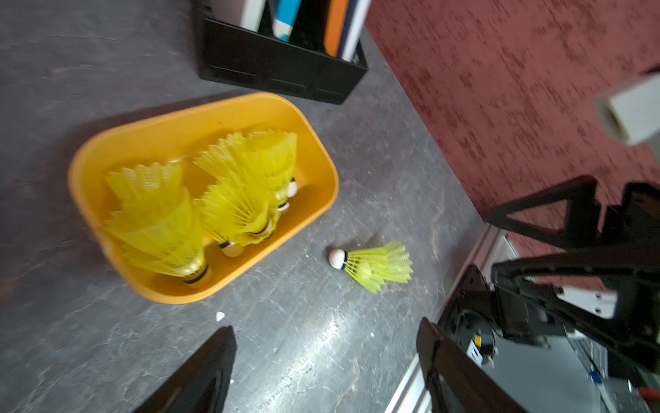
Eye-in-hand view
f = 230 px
Q1. Starting from the middle of the photo, should the arm slide right or left to touch the orange-yellow plastic storage box @ (168, 138)?
A1. Left.

Q2. In the camera's view, which direction should the gripper travel to get farther from the shuttlecock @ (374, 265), right or left?
A2. Left.

